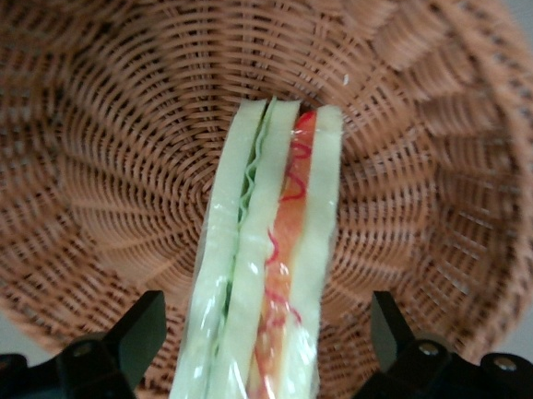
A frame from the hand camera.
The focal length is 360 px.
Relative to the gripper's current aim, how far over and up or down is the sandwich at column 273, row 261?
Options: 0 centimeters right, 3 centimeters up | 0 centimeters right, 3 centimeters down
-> 0 centimeters right, 3 centimeters up
